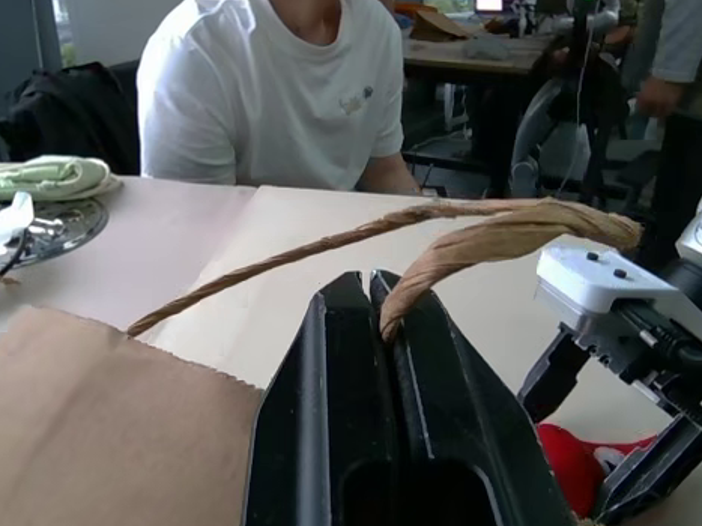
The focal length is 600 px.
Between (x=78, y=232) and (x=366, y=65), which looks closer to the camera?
(x=78, y=232)

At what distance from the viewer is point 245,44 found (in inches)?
30.60

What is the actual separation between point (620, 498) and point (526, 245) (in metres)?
0.257

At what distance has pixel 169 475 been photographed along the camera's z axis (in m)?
0.096

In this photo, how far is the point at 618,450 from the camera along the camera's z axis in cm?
33.3

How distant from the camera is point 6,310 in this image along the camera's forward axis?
0.447 metres

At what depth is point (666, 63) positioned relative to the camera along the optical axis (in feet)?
3.915

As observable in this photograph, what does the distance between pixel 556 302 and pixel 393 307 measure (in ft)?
0.686

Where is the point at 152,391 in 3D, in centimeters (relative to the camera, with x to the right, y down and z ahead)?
(-3.7, 2.4, 10.8)

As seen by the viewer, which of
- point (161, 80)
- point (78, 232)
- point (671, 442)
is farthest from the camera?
point (161, 80)

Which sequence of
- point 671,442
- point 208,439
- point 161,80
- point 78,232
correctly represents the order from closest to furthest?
point 208,439, point 671,442, point 78,232, point 161,80

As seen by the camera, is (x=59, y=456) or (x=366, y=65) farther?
(x=366, y=65)

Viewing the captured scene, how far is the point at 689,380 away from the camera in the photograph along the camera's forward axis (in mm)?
248

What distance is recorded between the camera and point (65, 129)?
32.99 inches

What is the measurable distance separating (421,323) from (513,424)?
1.6cm

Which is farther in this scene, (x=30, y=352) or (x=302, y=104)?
(x=302, y=104)

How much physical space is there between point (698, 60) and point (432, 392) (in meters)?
1.366

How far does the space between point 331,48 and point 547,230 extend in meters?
0.793

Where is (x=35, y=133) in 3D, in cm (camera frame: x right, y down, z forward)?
(-45.4, -18.7, 82.2)

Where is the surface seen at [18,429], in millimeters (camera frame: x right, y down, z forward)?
(-61, 31, 104)

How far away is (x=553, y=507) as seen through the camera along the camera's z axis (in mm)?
62

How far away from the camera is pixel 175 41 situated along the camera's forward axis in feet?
2.512

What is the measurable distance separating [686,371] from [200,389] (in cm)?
20.8
